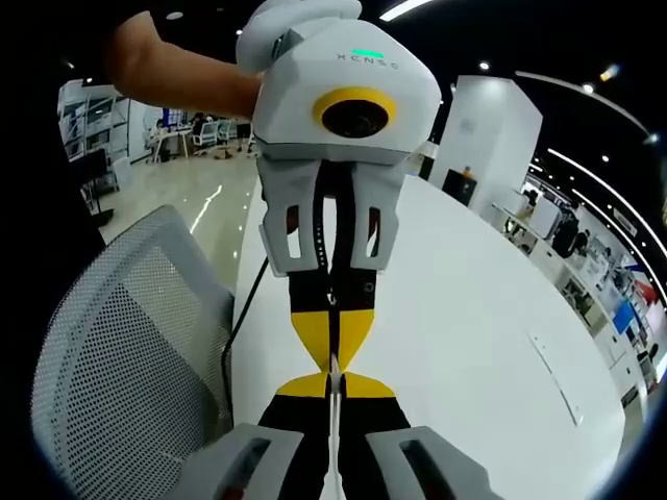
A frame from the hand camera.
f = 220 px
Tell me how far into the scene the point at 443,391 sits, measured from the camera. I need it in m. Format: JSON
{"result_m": 0.235}

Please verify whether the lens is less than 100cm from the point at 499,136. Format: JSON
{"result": false}

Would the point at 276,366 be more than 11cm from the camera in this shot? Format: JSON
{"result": true}

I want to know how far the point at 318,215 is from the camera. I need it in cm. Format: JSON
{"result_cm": 12.4}

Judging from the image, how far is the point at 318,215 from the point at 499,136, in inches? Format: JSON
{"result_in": 112.4}

